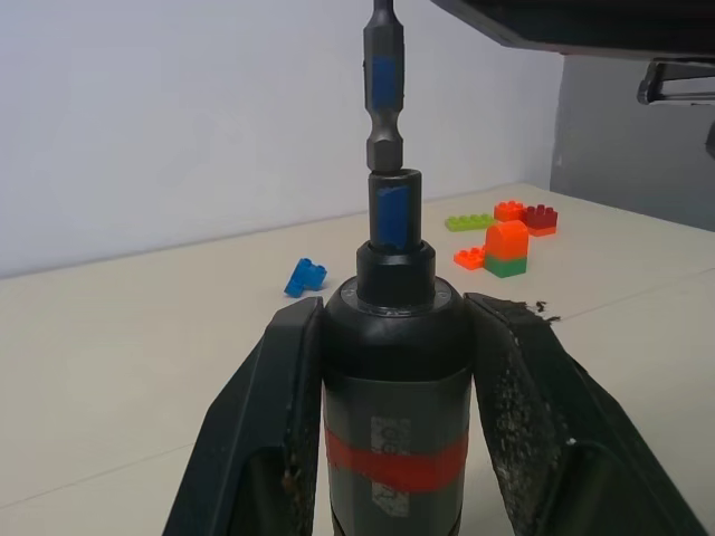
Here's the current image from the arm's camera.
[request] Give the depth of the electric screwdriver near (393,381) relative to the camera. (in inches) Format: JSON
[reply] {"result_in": 3.3}
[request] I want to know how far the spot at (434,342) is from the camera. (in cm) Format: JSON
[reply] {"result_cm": 8.4}
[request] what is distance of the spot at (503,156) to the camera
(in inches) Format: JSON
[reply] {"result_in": 31.0}
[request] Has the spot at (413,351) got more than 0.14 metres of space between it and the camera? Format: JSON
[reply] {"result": false}
